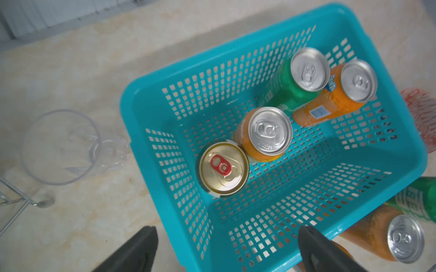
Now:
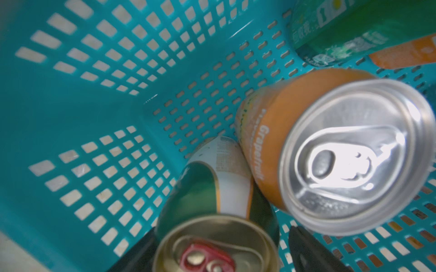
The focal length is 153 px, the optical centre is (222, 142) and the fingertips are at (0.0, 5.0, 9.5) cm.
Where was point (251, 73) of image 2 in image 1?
[239, 120]
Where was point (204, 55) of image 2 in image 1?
[216, 108]
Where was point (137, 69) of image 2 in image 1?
[188, 106]
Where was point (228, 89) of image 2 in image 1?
[226, 125]
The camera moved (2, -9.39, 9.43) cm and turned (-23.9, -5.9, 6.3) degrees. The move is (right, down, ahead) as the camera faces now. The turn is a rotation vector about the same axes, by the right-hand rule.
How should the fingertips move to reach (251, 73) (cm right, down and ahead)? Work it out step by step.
In image 1: (239, 120)
Lens distortion: small, but non-square pixels can throw off triangulation
Depth by eye ≈ 14.6 cm
Right of the camera ≈ 2.7 cm
Down from the camera ≈ -6.2 cm
From the fingertips = (right, down, depth) − fingertips = (2.7, -6.2, 14.6) − (0.0, 5.0, 9.5) = (2.7, -11.2, 5.1) cm
Between the fingers? no
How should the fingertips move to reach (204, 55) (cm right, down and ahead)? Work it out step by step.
In image 1: (216, 108)
Lens distortion: small
Without the rotation = (216, 108) rotated by (23.9, 5.9, -6.3) degrees = (224, 29)
Shift in y = 29 − 55 = -26 px
Pixels from centre = 29 − 142 = -113 px
Depth = (focal length × move down − pixels from centre × move ahead) / shift = (153 × (-9.39) − (-113) × 9.43) / (-26) = (-1436.67 − (-1065.59)) / (-26) = -371.08 / (-26) = 14.3 cm
Right of the camera ≈ -1.7 cm
Down from the camera ≈ -7.8 cm
From the fingertips = (right, down, depth) − fingertips = (-1.7, -7.8, 14.3) − (0.0, 5.0, 9.5) = (-1.7, -12.8, 4.8) cm
Between the fingers? no
